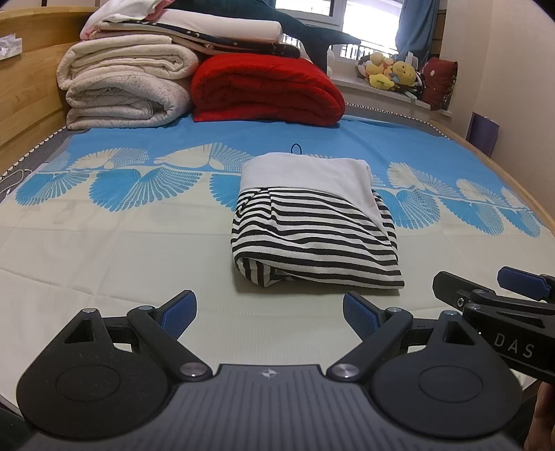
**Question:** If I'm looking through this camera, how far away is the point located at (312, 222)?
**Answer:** 13.7 in.

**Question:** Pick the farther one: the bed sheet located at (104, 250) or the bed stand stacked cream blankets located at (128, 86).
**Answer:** The bed stand stacked cream blankets.

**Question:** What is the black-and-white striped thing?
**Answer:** A pillow

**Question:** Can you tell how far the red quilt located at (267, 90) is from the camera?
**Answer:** 31.5 in.

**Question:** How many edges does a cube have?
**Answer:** Twelve

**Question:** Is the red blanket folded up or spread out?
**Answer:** The red blanket is folded up.

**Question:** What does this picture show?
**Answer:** A black two-fingered gripper is held over a bed with a blue and cream sheet, with a striped pillow in the middle and bedding piled at the far end.

